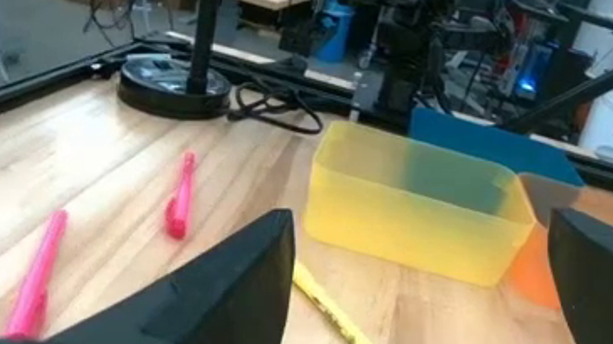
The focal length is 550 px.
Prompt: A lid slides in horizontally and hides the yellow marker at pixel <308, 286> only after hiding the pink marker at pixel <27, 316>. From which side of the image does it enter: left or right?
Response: left

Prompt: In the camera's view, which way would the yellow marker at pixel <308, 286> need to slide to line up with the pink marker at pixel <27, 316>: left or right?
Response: left

